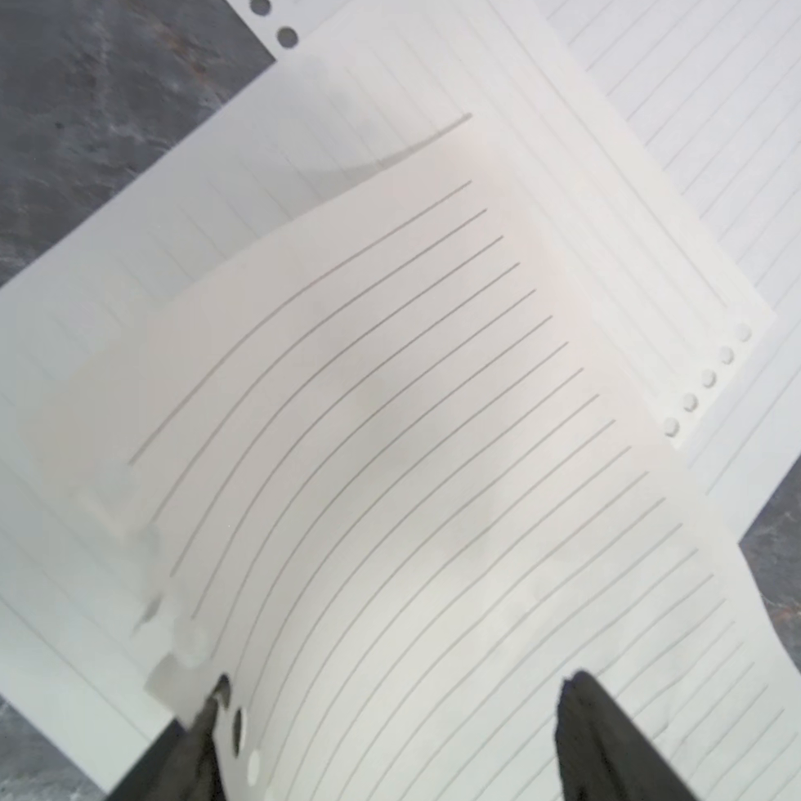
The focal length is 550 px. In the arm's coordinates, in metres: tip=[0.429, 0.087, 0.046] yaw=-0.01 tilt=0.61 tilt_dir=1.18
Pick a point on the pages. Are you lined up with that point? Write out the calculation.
Pages: at (431, 521)
Where the gripper would land if lowered straight down: (362, 615)
Error right in the picture: about 0.017 m
Error up in the picture: about 0.020 m
Picture right, in the arm's axes = (cos(yaw), sin(yaw)) = (cos(-0.01), sin(-0.01)) = (1.000, -0.010)
Picture up, in the arm's axes = (-sin(yaw), cos(yaw)) = (0.010, 1.000)
Move = error right * picture right + error up * picture up = 0.017 * (1.000, -0.010) + 0.020 * (0.010, 1.000) = (0.017, 0.020) m
Goal = tip + move = (0.429, 0.087) + (0.017, 0.020) = (0.446, 0.107) m
Distance to move = sqrt(0.017^2 + 0.020^2) = 0.026 m
Lined up (within 0.02 m)? 0.026 >= 0.02, so no
